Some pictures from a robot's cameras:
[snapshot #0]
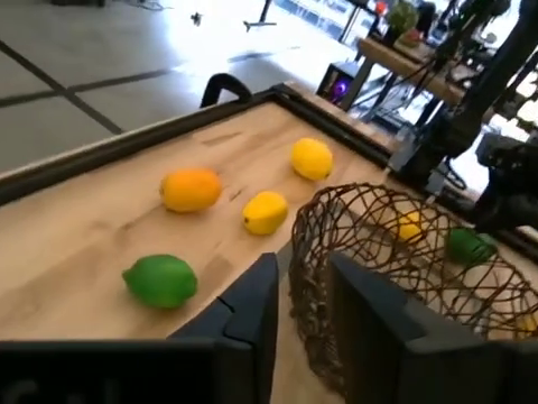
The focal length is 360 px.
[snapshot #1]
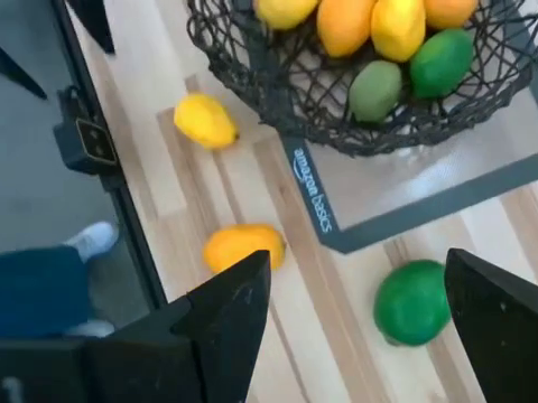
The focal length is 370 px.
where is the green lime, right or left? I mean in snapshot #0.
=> left
